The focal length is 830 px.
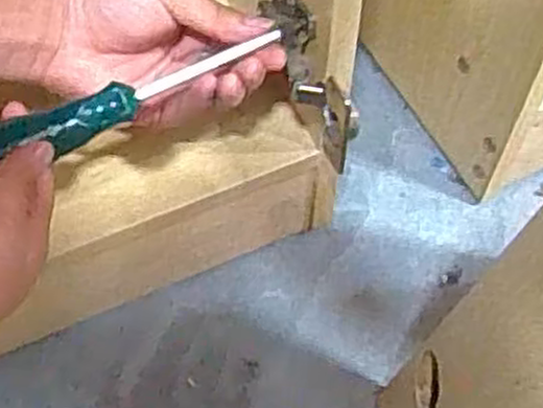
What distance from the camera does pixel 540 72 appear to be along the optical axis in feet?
1.597

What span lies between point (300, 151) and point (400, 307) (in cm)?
13.7

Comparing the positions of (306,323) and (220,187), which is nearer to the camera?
(220,187)

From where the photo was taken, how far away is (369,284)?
572 mm

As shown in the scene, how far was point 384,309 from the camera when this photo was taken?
56.1 cm

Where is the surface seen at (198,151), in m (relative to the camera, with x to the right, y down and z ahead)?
(-0.044, -0.032, 0.501)

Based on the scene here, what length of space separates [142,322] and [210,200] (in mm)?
106

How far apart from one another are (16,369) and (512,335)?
0.317m

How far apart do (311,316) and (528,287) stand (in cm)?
23.0

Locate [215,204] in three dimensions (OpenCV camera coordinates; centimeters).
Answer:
(-3.4, 0.0, 49.9)

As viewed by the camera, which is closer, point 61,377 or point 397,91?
point 61,377

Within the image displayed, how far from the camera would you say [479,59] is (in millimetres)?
529

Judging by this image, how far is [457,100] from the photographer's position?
57.0cm

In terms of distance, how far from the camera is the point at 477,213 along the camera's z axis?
1.960 ft

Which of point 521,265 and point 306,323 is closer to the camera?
point 521,265

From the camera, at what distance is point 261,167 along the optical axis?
0.496 meters

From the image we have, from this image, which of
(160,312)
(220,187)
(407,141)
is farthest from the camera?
(407,141)

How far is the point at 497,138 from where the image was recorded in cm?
54.7

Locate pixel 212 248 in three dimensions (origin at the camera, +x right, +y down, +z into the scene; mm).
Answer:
(-39, 29, 549)

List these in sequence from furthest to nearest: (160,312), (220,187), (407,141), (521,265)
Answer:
1. (407,141)
2. (160,312)
3. (220,187)
4. (521,265)

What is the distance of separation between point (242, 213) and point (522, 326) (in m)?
0.221

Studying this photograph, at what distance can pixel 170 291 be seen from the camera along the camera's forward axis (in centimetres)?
55.8

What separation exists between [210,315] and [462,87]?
0.226m
